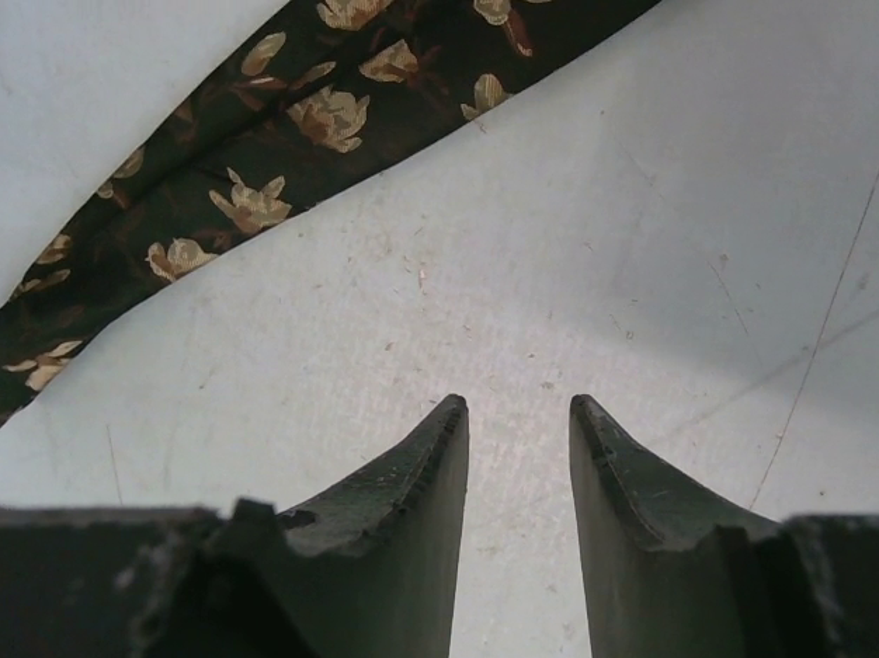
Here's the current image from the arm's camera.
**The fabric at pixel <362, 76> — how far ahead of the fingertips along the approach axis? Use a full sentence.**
Measured along the approach axis, the fingertips are short of the fabric at pixel <362, 76> by 106 millimetres.

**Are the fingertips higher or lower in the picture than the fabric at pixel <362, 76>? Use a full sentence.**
The fingertips are lower in the picture.

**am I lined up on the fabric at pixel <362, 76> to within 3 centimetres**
No

